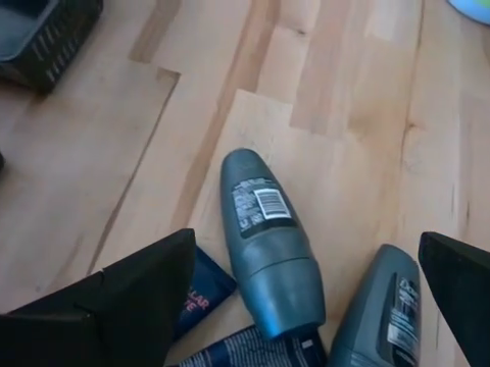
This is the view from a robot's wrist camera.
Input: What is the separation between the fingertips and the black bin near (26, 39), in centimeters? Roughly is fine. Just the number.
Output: 19
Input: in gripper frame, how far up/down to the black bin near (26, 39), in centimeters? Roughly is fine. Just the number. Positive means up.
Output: 7
